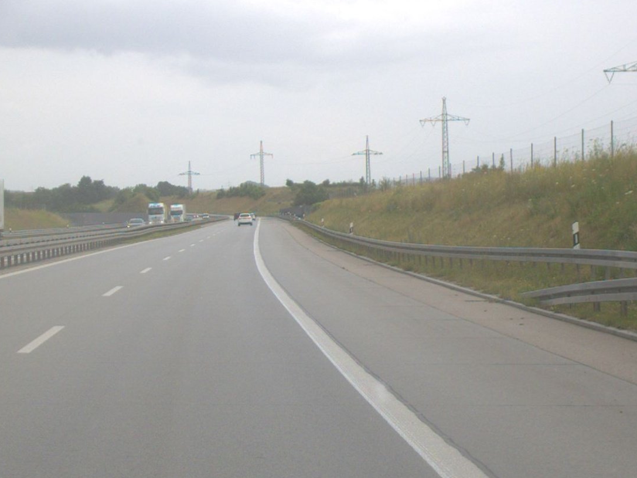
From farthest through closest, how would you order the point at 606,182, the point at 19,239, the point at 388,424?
the point at 19,239, the point at 606,182, the point at 388,424

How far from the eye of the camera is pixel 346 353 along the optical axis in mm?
23118

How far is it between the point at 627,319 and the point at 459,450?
1531cm

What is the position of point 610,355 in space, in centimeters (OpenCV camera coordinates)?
(338, 134, 2348)

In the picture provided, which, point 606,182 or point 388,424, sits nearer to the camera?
point 388,424

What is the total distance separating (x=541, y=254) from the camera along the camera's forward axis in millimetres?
46249

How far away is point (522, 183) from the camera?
217 ft

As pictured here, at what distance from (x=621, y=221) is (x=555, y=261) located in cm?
176

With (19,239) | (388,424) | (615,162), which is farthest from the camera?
(19,239)

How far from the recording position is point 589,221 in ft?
158

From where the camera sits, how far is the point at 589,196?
51574mm

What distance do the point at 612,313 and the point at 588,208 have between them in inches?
782

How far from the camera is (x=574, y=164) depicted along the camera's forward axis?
5999 centimetres

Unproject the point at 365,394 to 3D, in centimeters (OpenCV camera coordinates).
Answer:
(42, 137, 1785)

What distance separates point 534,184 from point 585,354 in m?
39.5

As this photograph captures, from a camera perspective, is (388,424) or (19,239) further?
(19,239)

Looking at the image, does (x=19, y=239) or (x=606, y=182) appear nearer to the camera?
(x=606, y=182)

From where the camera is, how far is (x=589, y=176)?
55390mm

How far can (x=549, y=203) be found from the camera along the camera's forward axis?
55459mm

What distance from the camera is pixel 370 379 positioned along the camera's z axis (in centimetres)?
1950

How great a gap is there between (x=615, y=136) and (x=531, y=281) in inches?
463

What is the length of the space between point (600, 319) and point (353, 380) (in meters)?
11.5

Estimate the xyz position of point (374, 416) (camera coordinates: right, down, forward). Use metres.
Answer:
(0.44, 1.39, 15.85)
